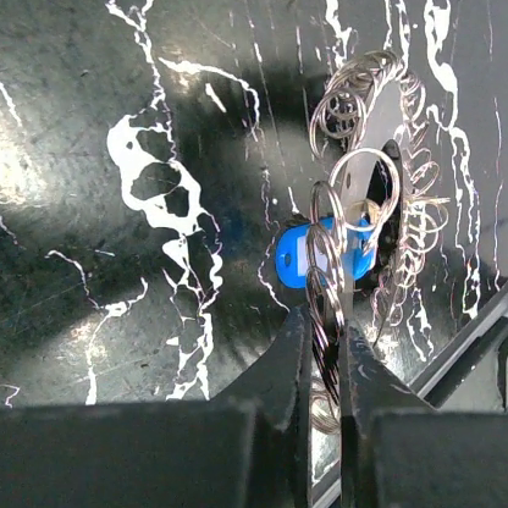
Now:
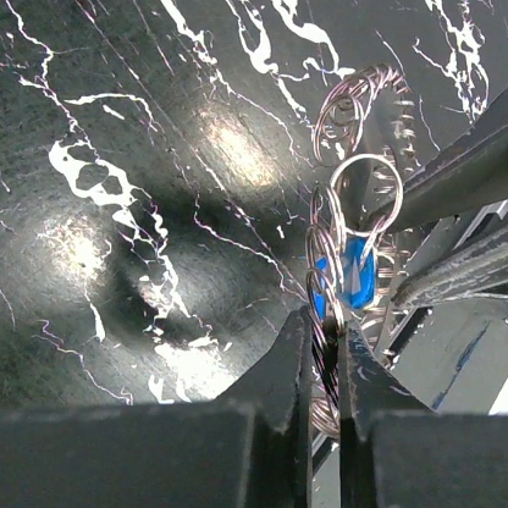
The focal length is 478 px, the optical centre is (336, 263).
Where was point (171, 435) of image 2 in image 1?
on the gripper
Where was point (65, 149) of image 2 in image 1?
[134, 131]
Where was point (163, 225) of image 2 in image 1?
[219, 272]
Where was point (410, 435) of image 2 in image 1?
on the gripper
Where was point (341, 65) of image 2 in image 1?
[456, 124]
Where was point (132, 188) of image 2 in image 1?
[201, 212]
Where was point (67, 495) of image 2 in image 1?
on the gripper
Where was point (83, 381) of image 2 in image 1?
hidden
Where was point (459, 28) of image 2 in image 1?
out of view
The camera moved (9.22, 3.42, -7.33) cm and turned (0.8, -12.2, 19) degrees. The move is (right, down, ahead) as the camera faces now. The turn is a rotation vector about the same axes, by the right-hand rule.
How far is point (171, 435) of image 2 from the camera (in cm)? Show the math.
Match in image 1: it moves with the camera, so can't triangulate
Depth ~ 4.2 cm
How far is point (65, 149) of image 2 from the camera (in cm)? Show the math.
Match in image 1: (134, 131)
Lens distortion: small
Without the rotation = (134, 131) rotated by (-0.8, 12.2, -19) degrees = (217, 199)
Shift in x = 217 - 65 = 152 px
Pixels from centre = 217 - 336 = -119 px
Depth = (focal length * move right - pixels from centre * move ahead) / shift = (478 * 9.22 - (-119) * (-7.33)) / 152 = (4407.16 - 872.27) / 152 = 3534.89 / 152 = 23.3 cm
